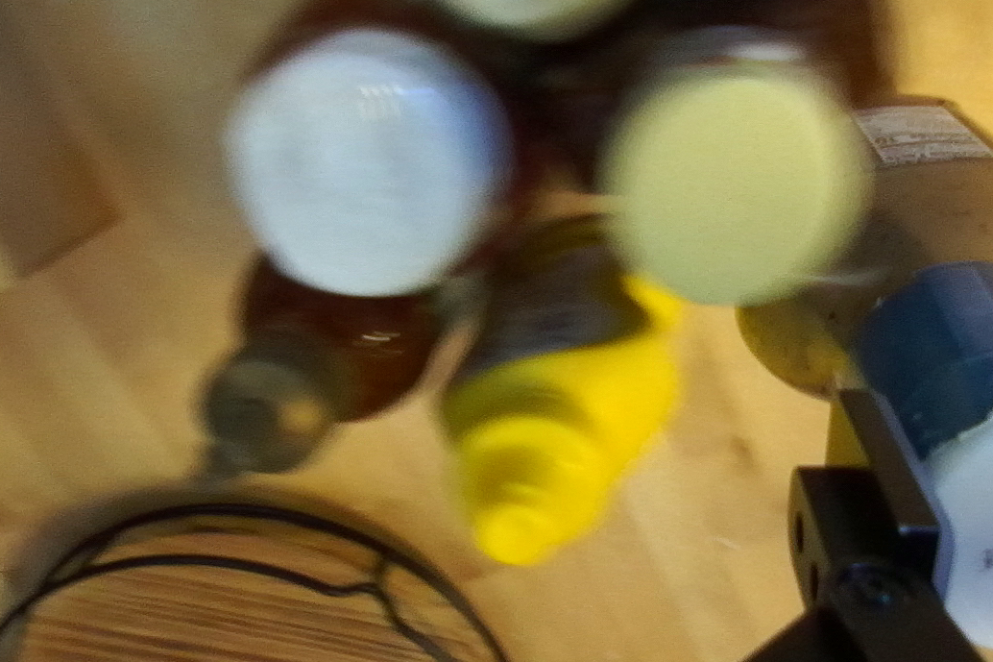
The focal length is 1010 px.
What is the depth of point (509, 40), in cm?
21.7
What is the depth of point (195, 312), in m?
0.389
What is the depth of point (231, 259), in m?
0.378
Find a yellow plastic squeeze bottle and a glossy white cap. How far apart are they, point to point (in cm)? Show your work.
Yellow plastic squeeze bottle: at (558, 400), depth: about 25.6 cm
Glossy white cap: at (366, 140), depth: about 19.9 cm
Offset in the image plane: about 6.3 cm
Depth offset = 25.6 - 19.9 = 5.7 cm
Straight-line distance = sqrt(offset in the image plane^2 + depth offset^2) = sqrt(6.3^2 + 5.7^2) = 8.5 cm
